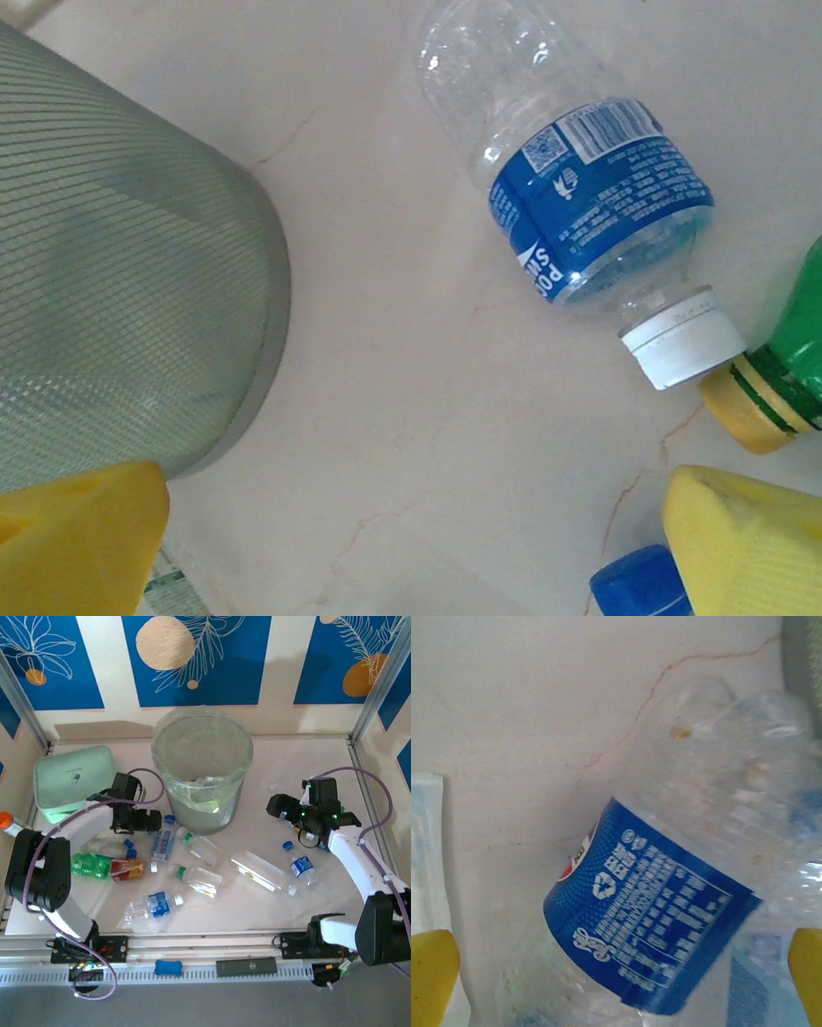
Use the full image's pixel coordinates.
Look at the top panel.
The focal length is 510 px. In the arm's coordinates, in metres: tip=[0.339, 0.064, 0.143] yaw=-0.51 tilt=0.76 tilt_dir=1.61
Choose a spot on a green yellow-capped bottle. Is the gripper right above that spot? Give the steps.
Green yellow-capped bottle: pixel (787, 367)
Where the gripper would land: (551, 434)
Gap right in the picture ≈ 0.077 m
Gap up in the picture ≈ 0.026 m
Picture right, in the arm's axes = (cos(yaw), sin(yaw)) = (cos(-0.51), sin(-0.51)) = (0.873, -0.488)
Picture up, in the arm's axes = (-sin(yaw), cos(yaw)) = (0.488, 0.873)
Move = gap right × picture right + gap up × picture up = 0.077 × (0.873, -0.488) + 0.026 × (0.488, 0.873) = (0.080, -0.015) m
Goal = tip + move = (0.339, 0.064) + (0.080, -0.015) = (0.419, 0.049) m
Distance to move = √(0.080² + (-0.015)²) = 0.081 m
Lined up (within 0.02 m)? 0.081 ≥ 0.02, so no
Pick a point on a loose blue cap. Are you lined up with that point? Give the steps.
Loose blue cap: pixel (637, 584)
Where the gripper would land: (551, 434)
Gap right in the picture ≈ 0.032 m
Gap up in the picture ≈ -0.043 m
Picture right, in the arm's axes = (cos(yaw), sin(yaw)) = (cos(-0.51), sin(-0.51)) = (0.873, -0.488)
Picture up, in the arm's axes = (-sin(yaw), cos(yaw)) = (0.488, 0.873)
Move = gap right × picture right + gap up × picture up = 0.032 × (0.873, -0.488) + (-0.043) × (0.488, 0.873) = (0.007, -0.053) m
Goal = tip + move = (0.339, 0.064) + (0.007, -0.053) = (0.346, 0.011) m
Distance to move = √(0.007² + (-0.053)²) = 0.053 m
Lined up (within 0.02 m)? 0.053 ≥ 0.02, so no
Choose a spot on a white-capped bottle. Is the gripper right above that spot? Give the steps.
White-capped bottle: pixel (591, 218)
Where the gripper would land: (551, 434)
Gap right in the picture ≈ 0.027 m
Gap up in the picture ≈ 0.069 m
Picture right, in the arm's axes = (cos(yaw), sin(yaw)) = (cos(-0.51), sin(-0.51)) = (0.873, -0.488)
Picture up, in the arm's axes = (-sin(yaw), cos(yaw)) = (0.488, 0.873)
Move = gap right × picture right + gap up × picture up = 0.027 × (0.873, -0.488) + 0.069 × (0.488, 0.873) = (0.057, 0.047) m
Goal = tip + move = (0.339, 0.064) + (0.057, 0.047) = (0.396, 0.111) m
Distance to move = √(0.057² + 0.047²) = 0.074 m
Lined up (within 0.02 m)? 0.074 ≥ 0.02, so no
